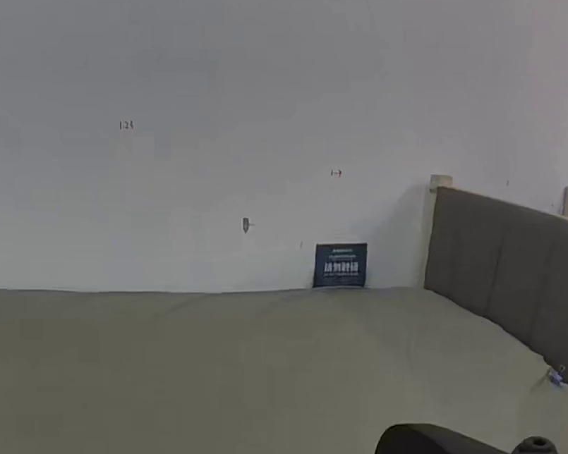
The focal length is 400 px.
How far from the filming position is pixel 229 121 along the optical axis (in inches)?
42.13

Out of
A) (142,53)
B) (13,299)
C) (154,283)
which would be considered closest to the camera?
(13,299)

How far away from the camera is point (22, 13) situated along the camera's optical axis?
32.83 inches

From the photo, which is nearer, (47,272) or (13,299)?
(13,299)

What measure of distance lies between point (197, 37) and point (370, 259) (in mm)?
838

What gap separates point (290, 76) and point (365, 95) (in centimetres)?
23.9

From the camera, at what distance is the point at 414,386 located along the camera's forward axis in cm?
68.4

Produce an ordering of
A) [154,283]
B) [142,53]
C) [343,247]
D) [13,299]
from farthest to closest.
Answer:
[343,247], [154,283], [142,53], [13,299]

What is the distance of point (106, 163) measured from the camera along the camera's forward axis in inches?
39.04

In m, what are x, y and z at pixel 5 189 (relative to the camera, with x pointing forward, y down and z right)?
(0.915, -0.108, -0.760)

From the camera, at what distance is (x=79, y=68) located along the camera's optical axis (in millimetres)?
919

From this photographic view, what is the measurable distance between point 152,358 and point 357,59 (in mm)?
986

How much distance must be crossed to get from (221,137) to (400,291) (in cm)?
68.6

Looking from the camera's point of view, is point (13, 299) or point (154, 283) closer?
point (13, 299)

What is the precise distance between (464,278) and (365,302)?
0.922ft

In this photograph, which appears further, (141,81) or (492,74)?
(492,74)

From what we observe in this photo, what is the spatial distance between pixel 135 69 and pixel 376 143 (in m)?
0.733

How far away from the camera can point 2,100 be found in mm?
867

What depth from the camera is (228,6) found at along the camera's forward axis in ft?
3.301

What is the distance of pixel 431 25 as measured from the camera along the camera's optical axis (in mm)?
1197

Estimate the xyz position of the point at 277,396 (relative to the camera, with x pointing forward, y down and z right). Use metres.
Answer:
(0.635, 0.279, 0.002)

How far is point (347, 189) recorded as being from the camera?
1.212 m

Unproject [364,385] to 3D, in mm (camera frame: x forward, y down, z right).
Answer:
(689, 276, 157)
